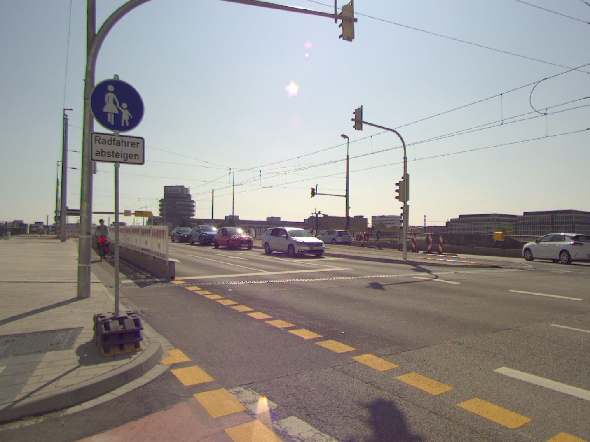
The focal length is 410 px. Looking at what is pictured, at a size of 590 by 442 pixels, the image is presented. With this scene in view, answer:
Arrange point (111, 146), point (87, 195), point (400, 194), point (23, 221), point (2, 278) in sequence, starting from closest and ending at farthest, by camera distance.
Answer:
point (111, 146)
point (87, 195)
point (2, 278)
point (400, 194)
point (23, 221)

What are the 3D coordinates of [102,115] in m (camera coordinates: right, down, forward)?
(-2.21, -1.17, 4.62)

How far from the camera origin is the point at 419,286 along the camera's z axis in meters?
9.87

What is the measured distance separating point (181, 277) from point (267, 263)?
4.72 meters

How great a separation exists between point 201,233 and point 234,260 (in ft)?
55.5

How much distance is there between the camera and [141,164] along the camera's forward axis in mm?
5063

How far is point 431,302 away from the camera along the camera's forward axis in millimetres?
8013

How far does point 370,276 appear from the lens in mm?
11617

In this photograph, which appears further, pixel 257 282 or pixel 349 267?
pixel 349 267

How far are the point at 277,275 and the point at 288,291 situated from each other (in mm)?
2814

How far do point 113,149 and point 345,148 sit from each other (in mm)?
43669

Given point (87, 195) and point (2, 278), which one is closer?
point (87, 195)

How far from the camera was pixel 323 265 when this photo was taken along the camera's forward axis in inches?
575

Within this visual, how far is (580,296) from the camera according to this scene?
28.8ft

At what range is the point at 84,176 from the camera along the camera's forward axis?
7.57 metres

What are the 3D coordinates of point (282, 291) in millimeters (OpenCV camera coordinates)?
(-281, 1561, 9323)

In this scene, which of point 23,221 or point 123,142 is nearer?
point 123,142

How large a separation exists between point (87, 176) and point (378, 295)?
6239 mm

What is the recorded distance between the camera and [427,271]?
1276 centimetres

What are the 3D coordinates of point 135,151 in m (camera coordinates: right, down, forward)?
(-1.90, -0.79, 4.80)

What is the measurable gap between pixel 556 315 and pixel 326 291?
4349 millimetres

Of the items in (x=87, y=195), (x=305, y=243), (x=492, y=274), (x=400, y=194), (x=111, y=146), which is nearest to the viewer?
(x=111, y=146)

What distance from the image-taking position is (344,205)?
46684 mm
